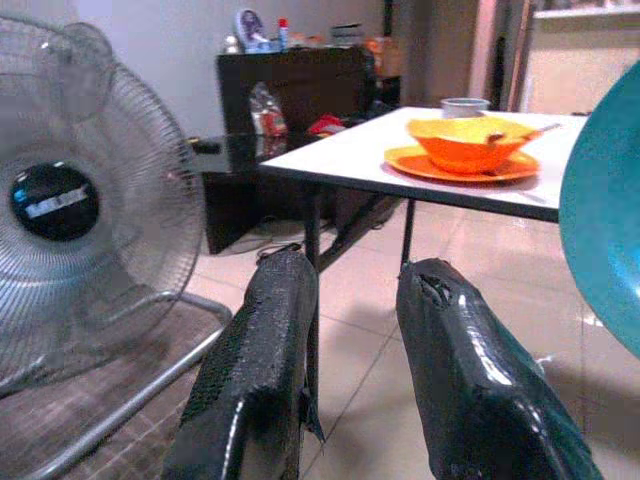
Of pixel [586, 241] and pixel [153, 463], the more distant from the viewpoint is pixel [153, 463].
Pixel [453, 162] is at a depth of 22.8 in.
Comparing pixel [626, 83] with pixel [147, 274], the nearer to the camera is pixel [626, 83].
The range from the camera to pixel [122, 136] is 21.8 in.
